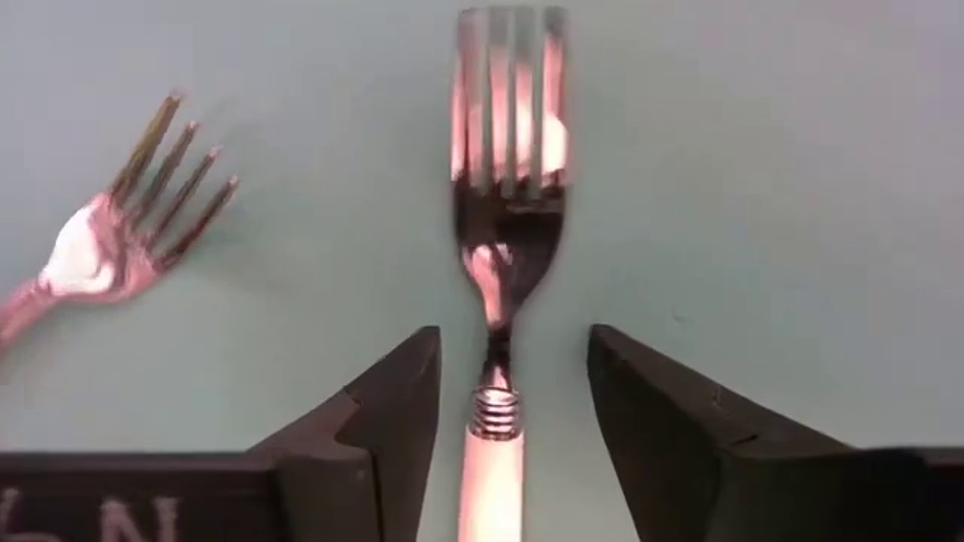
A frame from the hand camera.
After mirroring the image left-to-right, would the light-orange fork @ x=122, y=226 sit to the left or right of the white-handled fork @ x=509, y=226?
Answer: Right
An arrow drawn on the photo from the white-handled fork @ x=509, y=226 to the light-orange fork @ x=122, y=226 points which way horizontally, right or left?
Answer: Left
